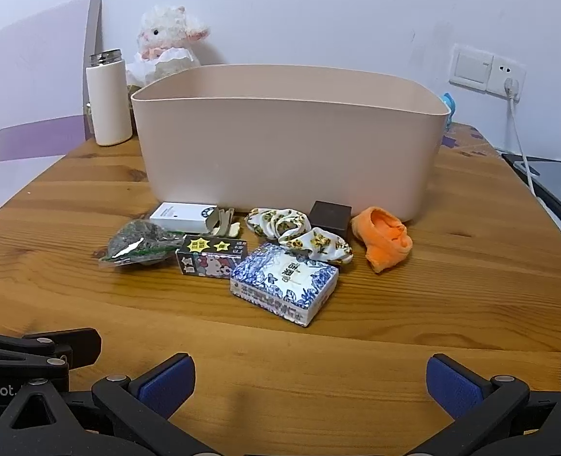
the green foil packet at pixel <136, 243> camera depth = 27.2 cm
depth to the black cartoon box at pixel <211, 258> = 26.7 cm
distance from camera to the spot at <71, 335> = 13.3 cm
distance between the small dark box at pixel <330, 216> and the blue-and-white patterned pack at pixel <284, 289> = 8.6 cm
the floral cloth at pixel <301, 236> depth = 25.8 cm
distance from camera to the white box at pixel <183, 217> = 32.1 cm
